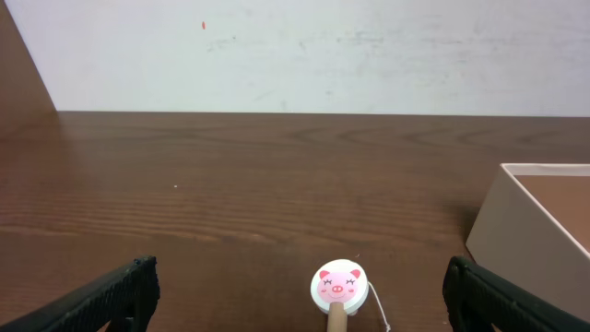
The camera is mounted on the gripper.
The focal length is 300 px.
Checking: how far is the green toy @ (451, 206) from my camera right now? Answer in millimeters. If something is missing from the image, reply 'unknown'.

unknown

